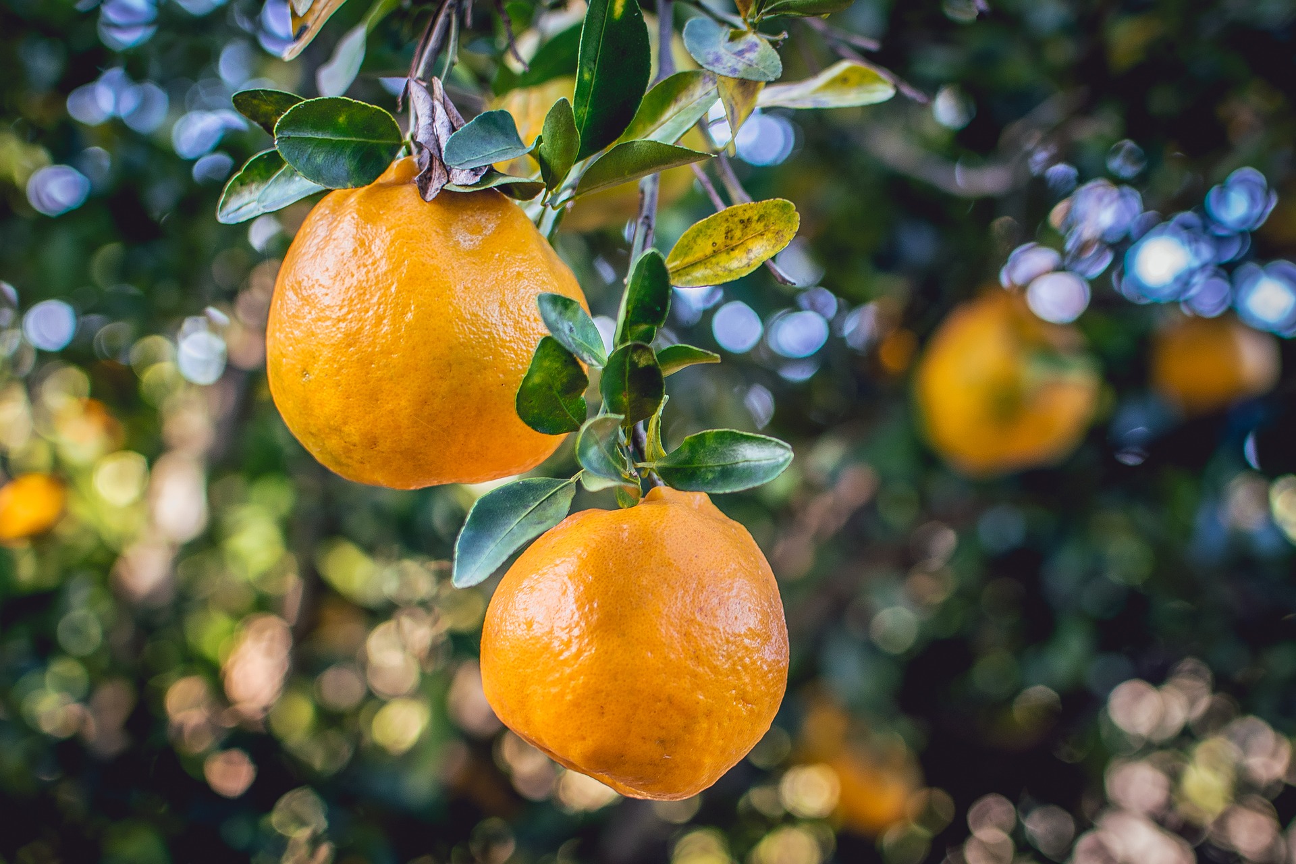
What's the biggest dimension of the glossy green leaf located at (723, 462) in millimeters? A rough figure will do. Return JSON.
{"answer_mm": 31}
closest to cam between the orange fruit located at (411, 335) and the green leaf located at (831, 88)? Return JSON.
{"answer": "orange fruit"}
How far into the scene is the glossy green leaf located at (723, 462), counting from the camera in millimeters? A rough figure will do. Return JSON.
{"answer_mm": 228}
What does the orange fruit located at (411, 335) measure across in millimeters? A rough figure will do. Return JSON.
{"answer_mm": 75}
